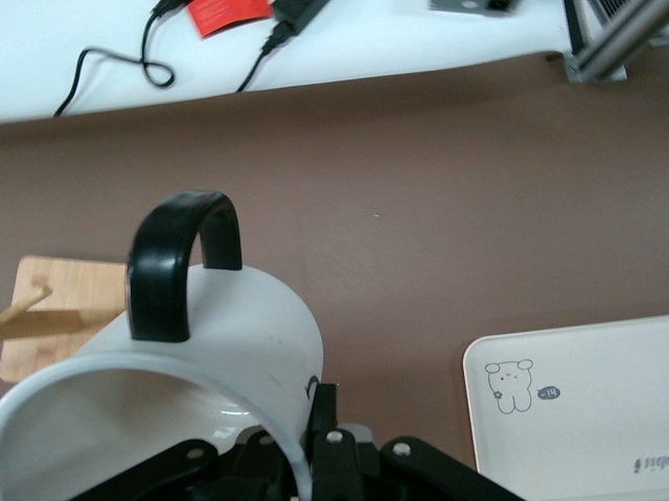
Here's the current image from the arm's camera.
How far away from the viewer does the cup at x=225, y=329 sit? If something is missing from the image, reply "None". That's 11.7 cm.
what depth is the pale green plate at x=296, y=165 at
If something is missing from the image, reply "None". None
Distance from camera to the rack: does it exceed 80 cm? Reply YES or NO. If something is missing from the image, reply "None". NO
